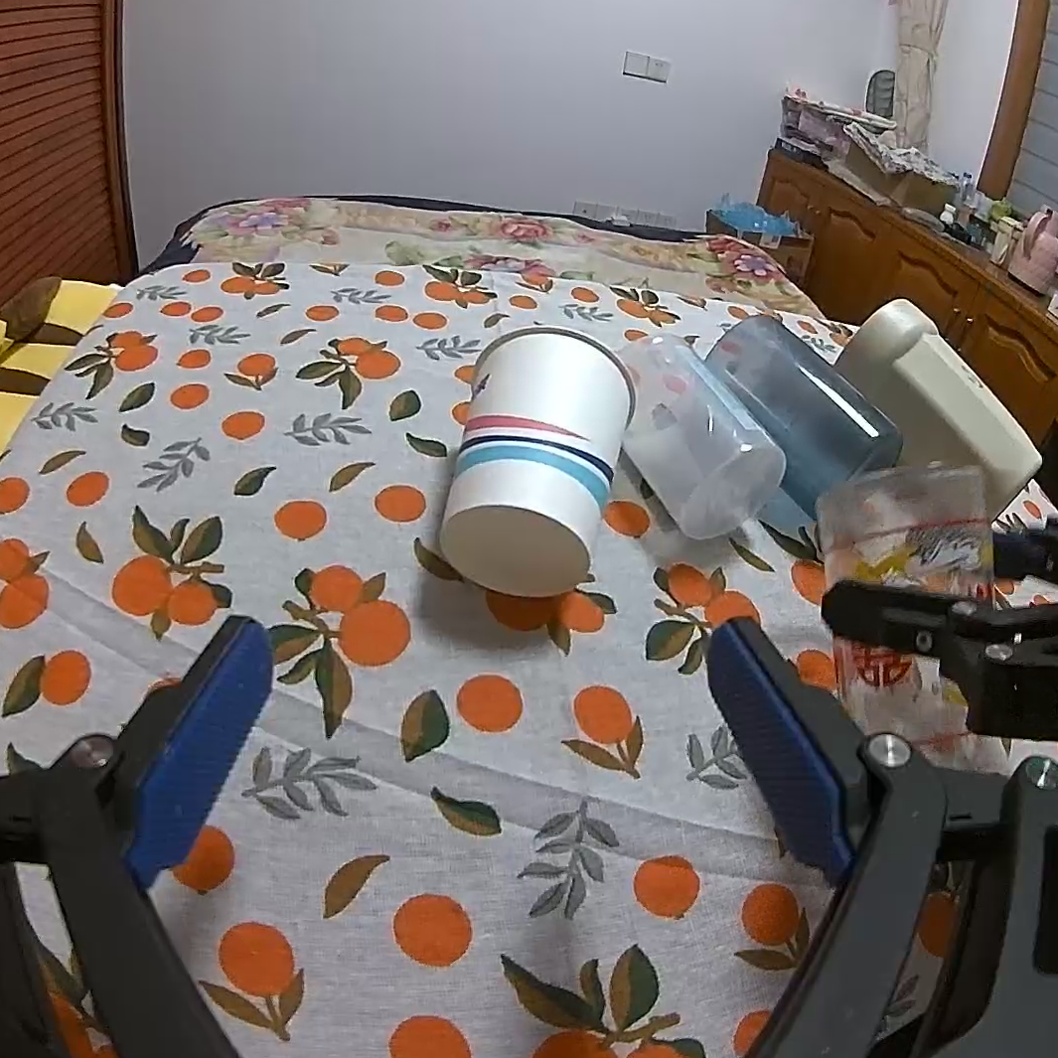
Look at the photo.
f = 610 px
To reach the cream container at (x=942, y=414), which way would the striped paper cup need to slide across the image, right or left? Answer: Right.
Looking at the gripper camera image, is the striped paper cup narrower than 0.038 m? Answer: No.
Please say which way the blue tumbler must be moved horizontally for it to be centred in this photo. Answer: Left.
